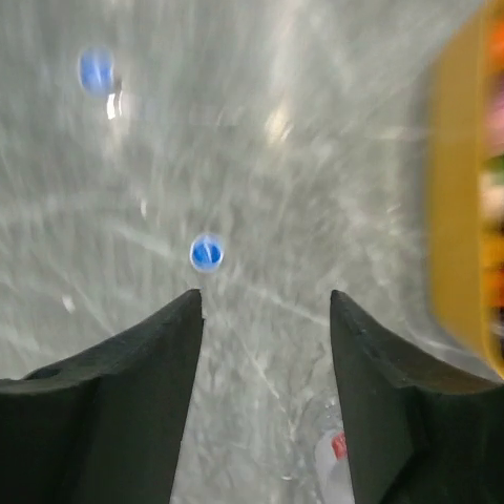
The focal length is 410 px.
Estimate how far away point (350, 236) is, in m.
0.39
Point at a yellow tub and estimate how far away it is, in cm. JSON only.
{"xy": [465, 72], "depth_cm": 30.1}
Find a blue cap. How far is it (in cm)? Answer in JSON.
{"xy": [206, 254], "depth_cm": 37.2}
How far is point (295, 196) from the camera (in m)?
0.38
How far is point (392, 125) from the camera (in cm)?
38.2
